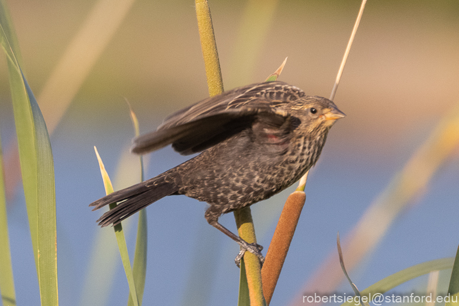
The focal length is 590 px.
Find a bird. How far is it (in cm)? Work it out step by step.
Location: (231, 152)
Endpoints: (94, 208), (336, 106)
Apparent size = √((336 - 94)² + (208 - 106)²) = 263 px
Physical size ≈ 16.3 cm
Distance = focal length × physical size / apparent size = 590 × 16.3 / 263 = 36.6 cm
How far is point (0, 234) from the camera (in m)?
0.30
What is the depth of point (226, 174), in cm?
37.4
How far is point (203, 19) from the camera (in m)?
0.32
